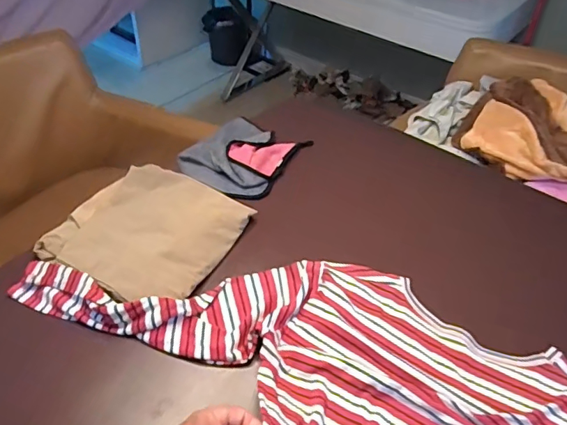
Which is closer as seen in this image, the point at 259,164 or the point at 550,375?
the point at 550,375

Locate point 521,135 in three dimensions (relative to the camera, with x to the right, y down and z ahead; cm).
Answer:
(57.3, -18.6, 118.1)

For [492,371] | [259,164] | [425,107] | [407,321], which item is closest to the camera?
[492,371]

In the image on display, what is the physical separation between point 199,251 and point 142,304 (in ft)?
0.43

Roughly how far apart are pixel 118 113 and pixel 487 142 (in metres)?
1.02

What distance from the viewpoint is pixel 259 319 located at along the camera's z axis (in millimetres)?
666

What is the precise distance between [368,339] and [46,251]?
48.8cm

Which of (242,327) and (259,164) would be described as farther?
(259,164)

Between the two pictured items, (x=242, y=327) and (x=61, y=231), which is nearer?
(x=242, y=327)

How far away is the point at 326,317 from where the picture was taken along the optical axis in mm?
685

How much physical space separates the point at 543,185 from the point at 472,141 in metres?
0.20

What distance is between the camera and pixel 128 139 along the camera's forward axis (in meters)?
1.44

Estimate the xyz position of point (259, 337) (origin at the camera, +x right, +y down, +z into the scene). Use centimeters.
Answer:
(-3.0, 15.9, 62.4)

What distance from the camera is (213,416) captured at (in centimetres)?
48.6

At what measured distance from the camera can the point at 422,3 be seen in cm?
231.4

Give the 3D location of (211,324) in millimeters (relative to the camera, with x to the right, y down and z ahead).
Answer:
(-97, 151, 661)

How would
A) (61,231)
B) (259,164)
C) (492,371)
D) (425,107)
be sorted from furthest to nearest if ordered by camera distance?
(425,107)
(259,164)
(61,231)
(492,371)

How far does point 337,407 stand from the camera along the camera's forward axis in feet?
1.91

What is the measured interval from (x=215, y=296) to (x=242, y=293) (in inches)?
1.49

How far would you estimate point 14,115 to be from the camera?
1278 mm

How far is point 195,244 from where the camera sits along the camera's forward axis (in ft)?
2.45

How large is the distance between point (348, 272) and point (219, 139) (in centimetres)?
40.8

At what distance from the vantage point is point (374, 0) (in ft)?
8.22
